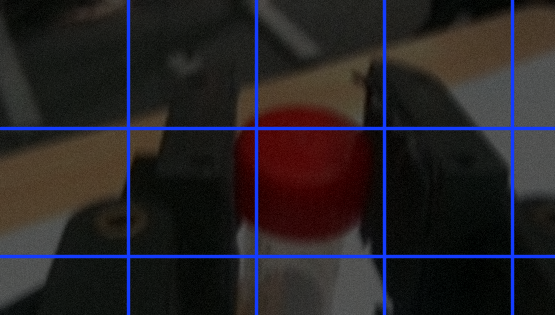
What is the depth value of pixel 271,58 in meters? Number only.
1.72
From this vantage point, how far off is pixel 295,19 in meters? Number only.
1.90
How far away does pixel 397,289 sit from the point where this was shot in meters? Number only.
0.09
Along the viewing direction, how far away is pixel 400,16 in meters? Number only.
1.95
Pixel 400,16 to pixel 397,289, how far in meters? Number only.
1.95
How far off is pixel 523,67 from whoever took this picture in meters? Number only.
0.55
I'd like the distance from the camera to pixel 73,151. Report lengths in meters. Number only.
0.47
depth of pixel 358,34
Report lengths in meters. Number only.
1.85
